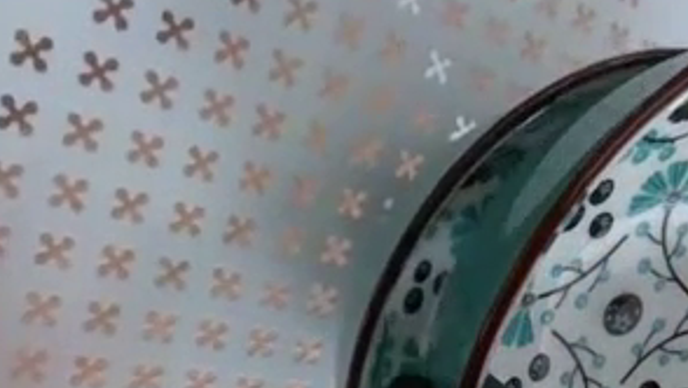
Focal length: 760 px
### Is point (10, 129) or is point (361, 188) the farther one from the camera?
I think point (361, 188).

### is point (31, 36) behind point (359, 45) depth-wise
no

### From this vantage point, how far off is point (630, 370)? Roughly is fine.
It's roughly 15 cm from the lens.

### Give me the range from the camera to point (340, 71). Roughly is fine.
Its depth is about 16 cm.

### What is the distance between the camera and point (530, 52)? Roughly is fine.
Roughly 18 cm.

